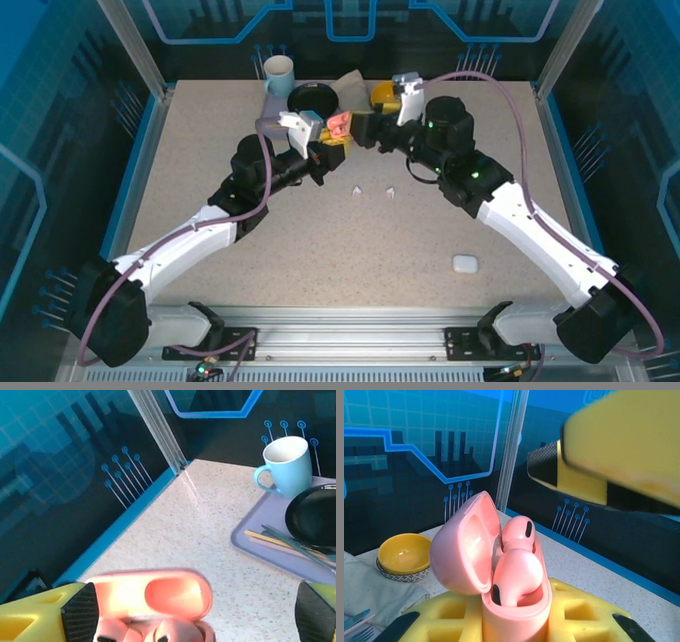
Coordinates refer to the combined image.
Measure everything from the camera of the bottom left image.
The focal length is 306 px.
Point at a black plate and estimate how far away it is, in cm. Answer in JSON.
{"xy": [332, 514], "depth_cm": 53.2}
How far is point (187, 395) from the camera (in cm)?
73.7
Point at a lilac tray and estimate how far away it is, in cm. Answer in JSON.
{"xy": [249, 525], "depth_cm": 60.5}
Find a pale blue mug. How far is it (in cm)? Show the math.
Pixel: (286, 465)
Endpoints: (278, 492), (297, 436)
Span in pixels = sqrt((297 - 278)**2 + (492 - 436)**2) = 59 px
Real span ~ 11.4 cm
Depth = focal length * real span / span in pixels = 306 * 11.4 / 59 = 59.1 cm
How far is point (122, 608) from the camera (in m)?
0.134
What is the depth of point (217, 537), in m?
0.620
